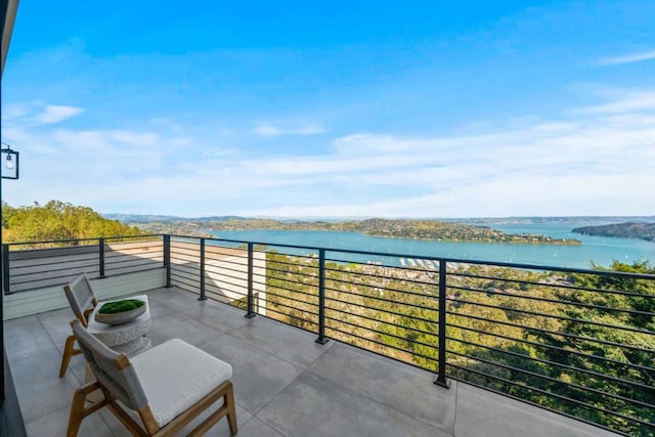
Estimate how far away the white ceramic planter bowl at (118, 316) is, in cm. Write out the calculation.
Edge pixels: (95, 316), (145, 310)
Actual size ≈ 38.3 cm
Size in pixels = √((145 − 95)² + (316 − 310)²) = 50 px
Focal length ≈ 260 px
Distance = focal length × actual size / size in pixels = 260 × 38.3 / 50 = 199.2 cm
